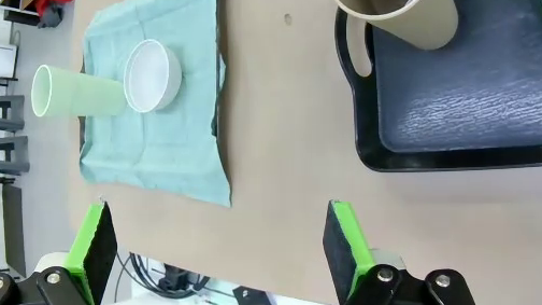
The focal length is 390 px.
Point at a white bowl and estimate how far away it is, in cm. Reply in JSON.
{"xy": [152, 81], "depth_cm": 53.0}
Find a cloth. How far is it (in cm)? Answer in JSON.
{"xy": [163, 149], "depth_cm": 51.6}
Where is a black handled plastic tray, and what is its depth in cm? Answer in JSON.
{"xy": [468, 105], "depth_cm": 33.6}
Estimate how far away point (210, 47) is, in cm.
49.8
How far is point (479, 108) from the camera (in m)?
0.330
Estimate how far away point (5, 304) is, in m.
0.074
